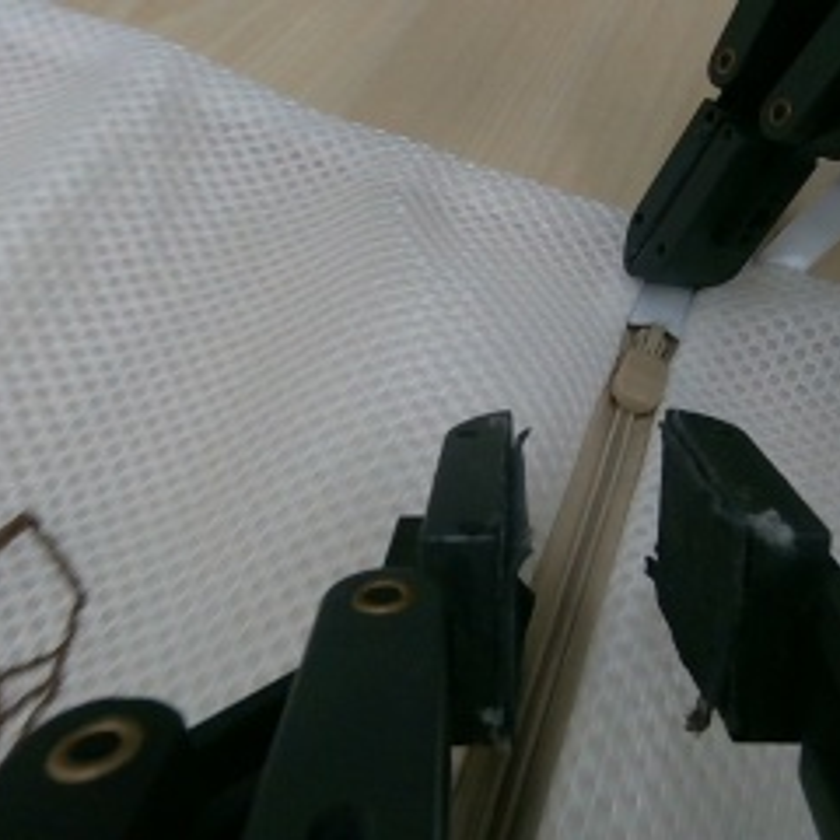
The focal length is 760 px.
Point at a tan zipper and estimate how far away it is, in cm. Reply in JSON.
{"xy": [505, 771], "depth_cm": 10.8}
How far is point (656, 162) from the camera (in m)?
0.21
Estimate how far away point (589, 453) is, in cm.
15.5
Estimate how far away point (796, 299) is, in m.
0.18
